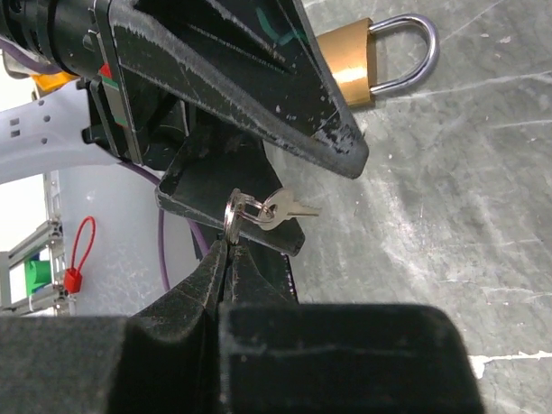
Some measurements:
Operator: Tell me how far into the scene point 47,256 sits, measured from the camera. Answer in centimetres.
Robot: 76 cm
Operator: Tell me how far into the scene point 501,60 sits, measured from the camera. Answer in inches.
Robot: 10 in
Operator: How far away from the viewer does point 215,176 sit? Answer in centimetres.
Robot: 20 cm
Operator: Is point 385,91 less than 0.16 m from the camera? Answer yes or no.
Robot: no
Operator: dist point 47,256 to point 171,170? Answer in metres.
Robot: 0.71 m
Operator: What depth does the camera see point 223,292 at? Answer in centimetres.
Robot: 9 cm
